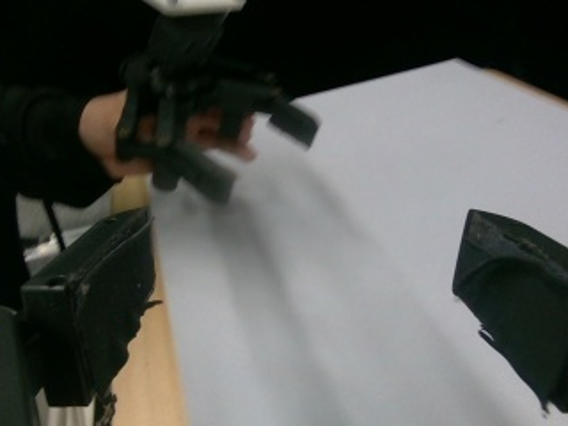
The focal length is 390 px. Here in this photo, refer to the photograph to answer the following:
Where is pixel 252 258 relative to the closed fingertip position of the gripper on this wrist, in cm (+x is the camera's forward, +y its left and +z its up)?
(22.5, 3.1, -3.3)

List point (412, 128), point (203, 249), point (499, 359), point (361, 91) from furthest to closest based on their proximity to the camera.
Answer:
point (361, 91) > point (412, 128) > point (203, 249) > point (499, 359)

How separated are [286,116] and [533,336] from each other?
237 mm

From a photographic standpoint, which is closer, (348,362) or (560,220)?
(348,362)

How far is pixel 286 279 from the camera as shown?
316 mm

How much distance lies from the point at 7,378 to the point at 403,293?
0.281m

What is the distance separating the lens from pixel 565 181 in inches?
14.85

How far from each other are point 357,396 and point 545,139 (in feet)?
1.199

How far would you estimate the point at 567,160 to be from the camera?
0.402 meters

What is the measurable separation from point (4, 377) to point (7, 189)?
37.8 centimetres

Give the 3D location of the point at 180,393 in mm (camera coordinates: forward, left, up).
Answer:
(251, 69, -119)

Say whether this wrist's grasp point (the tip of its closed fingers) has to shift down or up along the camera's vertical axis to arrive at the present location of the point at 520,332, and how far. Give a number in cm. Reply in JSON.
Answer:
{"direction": "down", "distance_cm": 1.7}

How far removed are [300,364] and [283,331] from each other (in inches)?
1.14

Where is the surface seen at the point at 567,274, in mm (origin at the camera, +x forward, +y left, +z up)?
(69, -49, -11)

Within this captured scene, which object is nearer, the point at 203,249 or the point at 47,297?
the point at 47,297

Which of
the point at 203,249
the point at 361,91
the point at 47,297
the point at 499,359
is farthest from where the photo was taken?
the point at 361,91

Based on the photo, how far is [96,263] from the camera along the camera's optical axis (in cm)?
6.8

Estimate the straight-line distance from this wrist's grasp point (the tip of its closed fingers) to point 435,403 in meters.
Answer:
0.184

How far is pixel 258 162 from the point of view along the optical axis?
1.486ft

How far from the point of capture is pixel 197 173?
214 mm

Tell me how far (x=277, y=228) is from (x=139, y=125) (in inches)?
6.64

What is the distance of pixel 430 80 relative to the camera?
57.7 centimetres

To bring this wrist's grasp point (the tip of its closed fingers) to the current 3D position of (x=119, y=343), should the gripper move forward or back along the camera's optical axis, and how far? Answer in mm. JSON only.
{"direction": "back", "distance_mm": 37}

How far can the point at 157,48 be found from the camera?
24.1 centimetres

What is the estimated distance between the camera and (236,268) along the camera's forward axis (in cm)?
32.9

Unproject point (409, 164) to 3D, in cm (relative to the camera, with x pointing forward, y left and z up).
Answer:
(42.2, -13.4, 5.3)

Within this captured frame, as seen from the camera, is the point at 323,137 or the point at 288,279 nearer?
the point at 288,279
